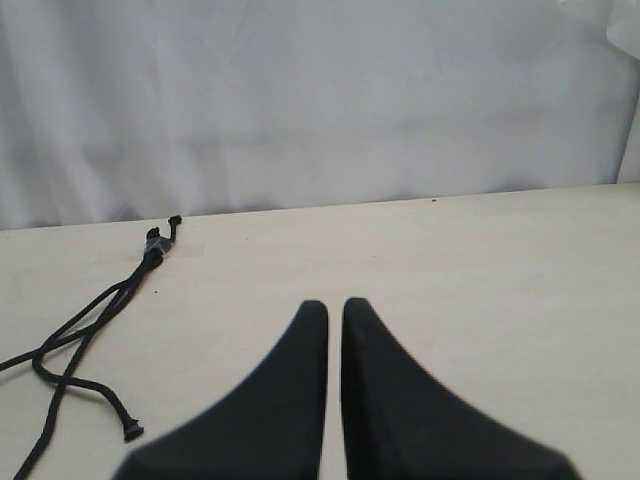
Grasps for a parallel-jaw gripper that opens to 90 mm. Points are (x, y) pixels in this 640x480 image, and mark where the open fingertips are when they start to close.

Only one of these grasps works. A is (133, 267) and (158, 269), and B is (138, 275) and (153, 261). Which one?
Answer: A

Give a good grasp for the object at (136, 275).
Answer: [[130, 271], [156, 271]]

